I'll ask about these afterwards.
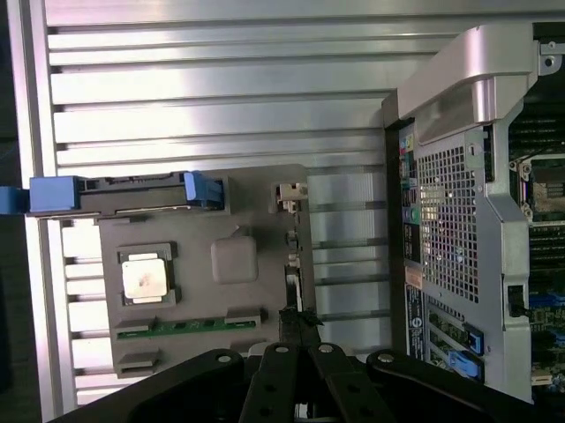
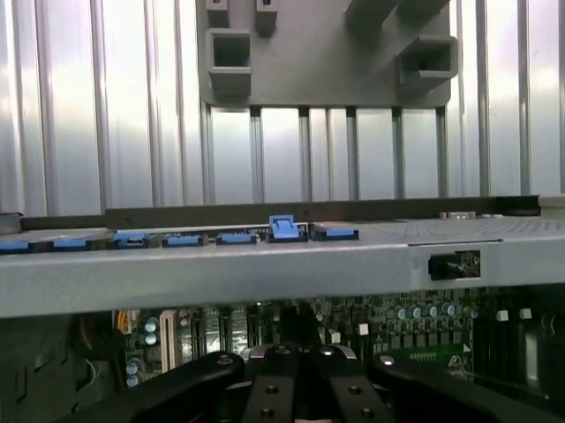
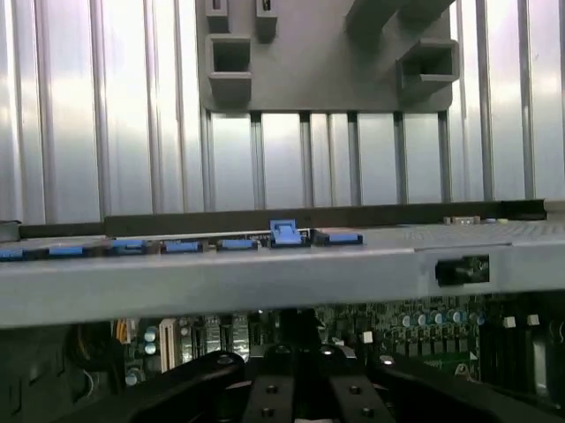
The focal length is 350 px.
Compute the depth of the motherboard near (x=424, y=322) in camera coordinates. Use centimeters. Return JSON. {"value_cm": 26.7}
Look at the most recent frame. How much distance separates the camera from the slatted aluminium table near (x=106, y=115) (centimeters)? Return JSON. {"value_cm": 26.3}
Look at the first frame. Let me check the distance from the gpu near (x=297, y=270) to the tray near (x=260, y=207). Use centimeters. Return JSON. {"value_cm": 9.5}
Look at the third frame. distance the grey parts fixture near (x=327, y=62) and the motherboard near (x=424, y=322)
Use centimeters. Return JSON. {"value_cm": 22.0}
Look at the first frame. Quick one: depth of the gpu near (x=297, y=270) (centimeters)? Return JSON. {"value_cm": 29.7}
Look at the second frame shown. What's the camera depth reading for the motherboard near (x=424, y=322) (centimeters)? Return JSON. {"value_cm": 27.8}
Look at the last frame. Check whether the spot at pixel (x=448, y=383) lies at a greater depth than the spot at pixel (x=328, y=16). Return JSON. {"value": false}
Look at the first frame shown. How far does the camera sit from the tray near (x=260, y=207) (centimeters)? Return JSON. {"value_cm": 36.6}
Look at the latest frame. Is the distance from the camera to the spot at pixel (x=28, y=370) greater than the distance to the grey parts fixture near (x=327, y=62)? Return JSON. {"value": false}
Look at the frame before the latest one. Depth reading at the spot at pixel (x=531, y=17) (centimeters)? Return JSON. {"value_cm": 30.8}
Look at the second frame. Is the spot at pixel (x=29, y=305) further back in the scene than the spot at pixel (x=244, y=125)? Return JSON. {"value": false}
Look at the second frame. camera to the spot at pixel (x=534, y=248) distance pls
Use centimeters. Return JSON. {"value_cm": 12.4}
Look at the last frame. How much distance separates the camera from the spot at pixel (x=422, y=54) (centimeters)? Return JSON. {"value_cm": 25.8}
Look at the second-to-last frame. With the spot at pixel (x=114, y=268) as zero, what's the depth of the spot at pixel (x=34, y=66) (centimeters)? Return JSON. {"value_cm": 14.9}
